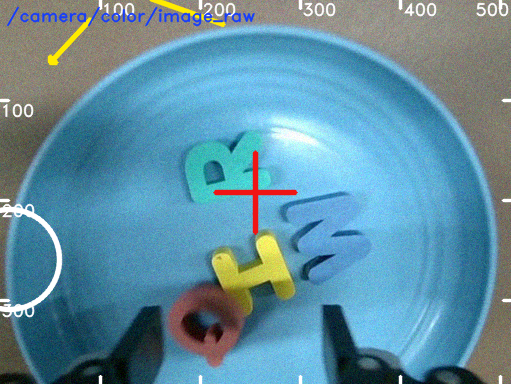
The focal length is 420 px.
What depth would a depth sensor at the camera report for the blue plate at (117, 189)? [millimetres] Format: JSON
{"value_mm": 175}
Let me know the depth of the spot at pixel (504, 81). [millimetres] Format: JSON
{"value_mm": 186}
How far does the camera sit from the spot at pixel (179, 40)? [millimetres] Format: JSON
{"value_mm": 149}
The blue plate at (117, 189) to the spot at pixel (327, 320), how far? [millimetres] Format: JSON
{"value_mm": 98}
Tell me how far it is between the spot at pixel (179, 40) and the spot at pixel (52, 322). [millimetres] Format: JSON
{"value_mm": 125}
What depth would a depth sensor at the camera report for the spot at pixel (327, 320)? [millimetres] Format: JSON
{"value_mm": 143}
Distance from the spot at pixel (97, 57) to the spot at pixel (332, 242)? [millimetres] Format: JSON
{"value_mm": 128}
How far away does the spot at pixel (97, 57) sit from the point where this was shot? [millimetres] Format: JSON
{"value_mm": 172}
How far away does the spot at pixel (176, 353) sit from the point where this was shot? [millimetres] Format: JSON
{"value_mm": 194}
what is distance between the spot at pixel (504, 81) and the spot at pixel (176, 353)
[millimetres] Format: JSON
{"value_mm": 195}
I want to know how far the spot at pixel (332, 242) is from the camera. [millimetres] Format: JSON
{"value_mm": 187}
